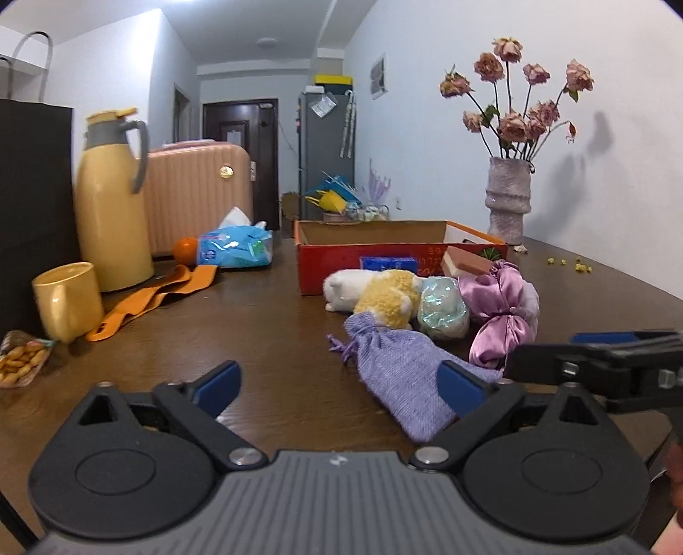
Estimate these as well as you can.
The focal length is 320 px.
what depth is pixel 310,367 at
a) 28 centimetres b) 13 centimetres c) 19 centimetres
a

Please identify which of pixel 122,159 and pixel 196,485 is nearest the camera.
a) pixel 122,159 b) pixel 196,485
b

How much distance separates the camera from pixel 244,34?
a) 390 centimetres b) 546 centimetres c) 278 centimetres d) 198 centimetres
c

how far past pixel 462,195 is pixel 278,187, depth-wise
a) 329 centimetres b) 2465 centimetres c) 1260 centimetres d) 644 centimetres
a

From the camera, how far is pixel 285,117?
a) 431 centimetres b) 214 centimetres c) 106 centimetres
a

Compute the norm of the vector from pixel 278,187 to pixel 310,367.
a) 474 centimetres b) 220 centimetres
a

